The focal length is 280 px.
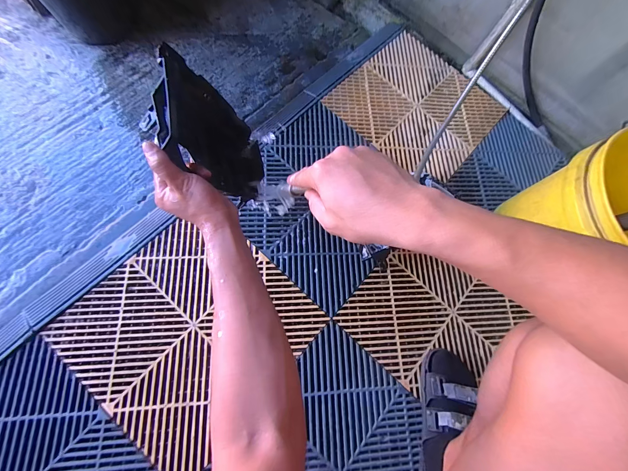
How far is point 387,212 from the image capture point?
0.732 ft

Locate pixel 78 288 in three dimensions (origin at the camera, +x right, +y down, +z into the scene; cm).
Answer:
(-46.6, 10.5, 56.0)

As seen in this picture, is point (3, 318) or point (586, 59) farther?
point (586, 59)

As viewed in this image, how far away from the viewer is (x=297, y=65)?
2.625 feet

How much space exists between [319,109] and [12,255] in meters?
0.746

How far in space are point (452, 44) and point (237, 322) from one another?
997 mm

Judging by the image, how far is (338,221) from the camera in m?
0.251

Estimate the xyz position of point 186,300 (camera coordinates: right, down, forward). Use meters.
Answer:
(-0.257, 0.131, 0.570)

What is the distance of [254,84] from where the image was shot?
769 mm

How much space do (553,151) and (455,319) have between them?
1.973ft

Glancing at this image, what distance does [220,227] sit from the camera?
35.2 centimetres

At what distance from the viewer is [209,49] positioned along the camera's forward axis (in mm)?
810

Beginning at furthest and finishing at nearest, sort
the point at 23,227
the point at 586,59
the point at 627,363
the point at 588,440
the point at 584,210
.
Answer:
the point at 586,59 > the point at 23,227 > the point at 584,210 > the point at 588,440 > the point at 627,363

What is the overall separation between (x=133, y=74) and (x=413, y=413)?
42.09 inches

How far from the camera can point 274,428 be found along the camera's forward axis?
0.261 meters

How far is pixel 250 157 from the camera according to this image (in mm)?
549

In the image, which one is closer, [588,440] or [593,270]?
[593,270]

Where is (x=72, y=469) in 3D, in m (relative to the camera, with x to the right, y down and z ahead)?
(-0.414, 0.402, 0.489)

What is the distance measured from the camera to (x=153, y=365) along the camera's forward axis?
52.8cm

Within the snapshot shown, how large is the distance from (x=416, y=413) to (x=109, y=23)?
120.8 cm

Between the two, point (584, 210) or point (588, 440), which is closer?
point (588, 440)

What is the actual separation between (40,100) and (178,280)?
62.7cm

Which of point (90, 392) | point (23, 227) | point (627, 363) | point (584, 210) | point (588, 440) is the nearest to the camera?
point (627, 363)
